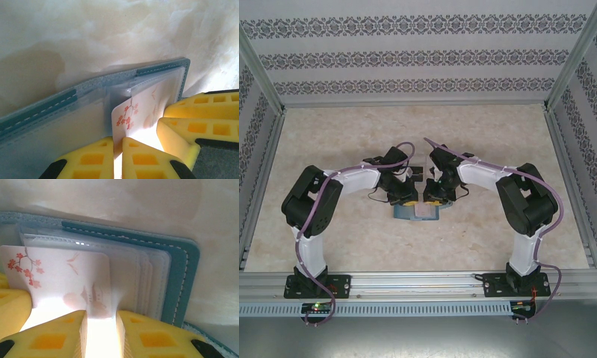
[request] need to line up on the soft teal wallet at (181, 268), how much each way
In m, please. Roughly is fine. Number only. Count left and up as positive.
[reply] (-0.03, 0.03)
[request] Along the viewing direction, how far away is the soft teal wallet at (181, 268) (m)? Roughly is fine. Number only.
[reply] 0.08
